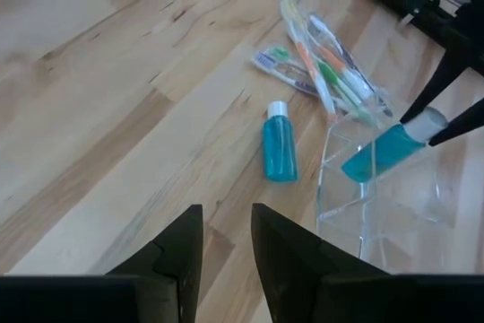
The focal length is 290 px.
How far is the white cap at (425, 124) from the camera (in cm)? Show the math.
Physical span: about 2.0 cm
Endpoints: (418, 115), (433, 135)
Span in the image = sqrt((433 - 418)^2 + (135 - 115)^2) = 25 px
Distance = focal length * physical span / span in the image = 290 * 2.0 / 25 = 23.2 cm
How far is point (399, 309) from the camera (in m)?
0.04
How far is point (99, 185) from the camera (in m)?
0.25
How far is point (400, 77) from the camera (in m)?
0.45
